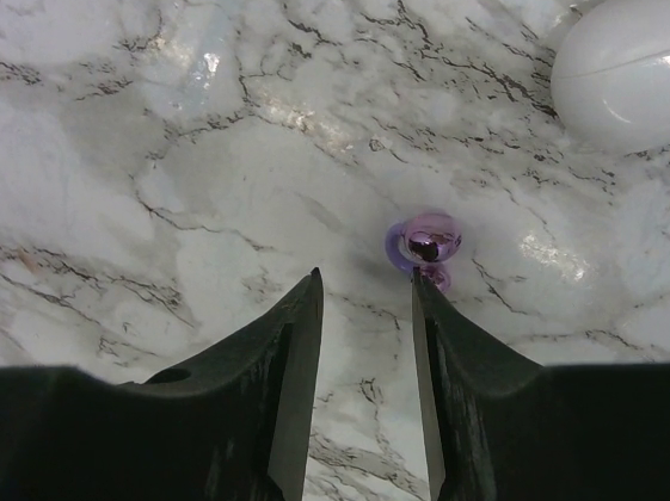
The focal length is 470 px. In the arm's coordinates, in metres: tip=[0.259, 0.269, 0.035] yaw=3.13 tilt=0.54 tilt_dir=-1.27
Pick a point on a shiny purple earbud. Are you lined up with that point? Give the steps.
Shiny purple earbud: pixel (423, 241)
Where the gripper would land: (378, 258)
Offset right in the image ≈ 0.017 m
Offset up in the image ≈ 0.011 m
Image right, in the arm's axes = (cos(yaw), sin(yaw)) = (cos(3.13), sin(3.13)) = (-1.000, 0.012)
Image up, in the arm's axes = (-sin(yaw), cos(yaw)) = (-0.012, -1.000)
Move = offset right × image right + offset up × image up = 0.017 × (-1.000, 0.012) + 0.011 × (-0.012, -1.000) = (-0.017, -0.011) m
Target = tip + move = (0.259, 0.269) + (-0.017, -0.011) = (0.242, 0.258) m
Distance to move = √((-0.017)² + (-0.011)²) = 0.02025 m
Lined up (within 0.02 m)? 0.02025 ≥ 0.02, so no
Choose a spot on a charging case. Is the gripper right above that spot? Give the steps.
Charging case: pixel (659, 68)
Where the gripper would land: (378, 258)
Offset right in the image ≈ 0.073 m
Offset up in the image ≈ 0.066 m
Image right, in the arm's axes = (cos(yaw), sin(yaw)) = (cos(3.13), sin(3.13)) = (-1.000, 0.012)
Image up, in the arm's axes = (-sin(yaw), cos(yaw)) = (-0.012, -1.000)
Move = offset right × image right + offset up × image up = 0.073 × (-1.000, 0.012) + 0.066 × (-0.012, -1.000) = (-0.074, -0.065) m
Target = tip + move = (0.259, 0.269) + (-0.074, -0.065) = (0.185, 0.204) m
Distance to move = √((-0.074)² + (-0.065)²) = 0.098 m
Lined up (within 0.02 m)? 0.098 ≥ 0.02, so no
